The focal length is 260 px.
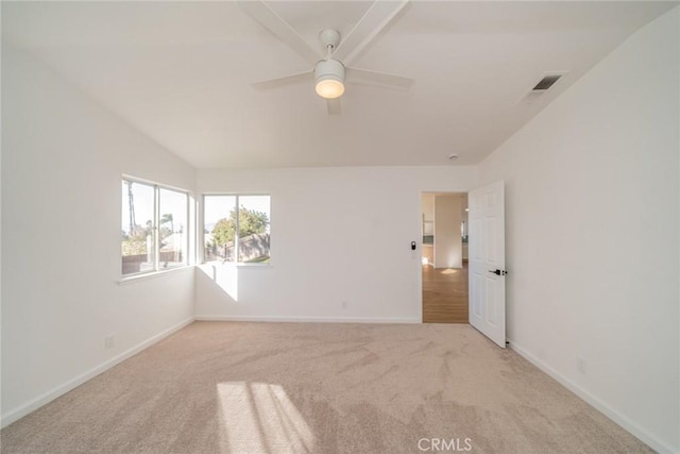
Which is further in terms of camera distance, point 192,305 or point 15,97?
point 192,305

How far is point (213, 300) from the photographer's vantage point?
4.34 m

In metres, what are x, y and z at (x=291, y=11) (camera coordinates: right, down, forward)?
(-0.32, -1.43, 1.71)

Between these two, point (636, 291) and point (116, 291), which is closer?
point (636, 291)

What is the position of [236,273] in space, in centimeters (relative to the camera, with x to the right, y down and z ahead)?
(-174, 79, 436)

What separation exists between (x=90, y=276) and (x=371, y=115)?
335cm

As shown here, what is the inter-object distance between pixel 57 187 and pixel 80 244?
549 millimetres

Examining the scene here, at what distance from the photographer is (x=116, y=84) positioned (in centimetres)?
245

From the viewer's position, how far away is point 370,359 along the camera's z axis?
296 cm

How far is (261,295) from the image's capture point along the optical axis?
4312mm

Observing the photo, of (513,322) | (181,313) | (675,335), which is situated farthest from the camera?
(181,313)

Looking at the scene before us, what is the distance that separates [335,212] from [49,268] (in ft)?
10.7

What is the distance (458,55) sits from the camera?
6.85 ft

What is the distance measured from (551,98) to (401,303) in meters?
3.20

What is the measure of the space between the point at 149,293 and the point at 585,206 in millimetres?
4847

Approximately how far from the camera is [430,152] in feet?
12.3

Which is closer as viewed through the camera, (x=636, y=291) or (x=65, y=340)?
(x=636, y=291)

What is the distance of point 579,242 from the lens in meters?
2.30

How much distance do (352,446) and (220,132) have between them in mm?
3470

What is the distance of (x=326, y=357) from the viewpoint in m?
3.01

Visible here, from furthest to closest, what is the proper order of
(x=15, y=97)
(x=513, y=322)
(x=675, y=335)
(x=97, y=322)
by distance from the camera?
1. (x=513, y=322)
2. (x=97, y=322)
3. (x=15, y=97)
4. (x=675, y=335)

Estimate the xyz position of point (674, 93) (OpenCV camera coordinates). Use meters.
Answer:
(2.12, -0.85, 1.64)

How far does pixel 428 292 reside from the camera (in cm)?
604
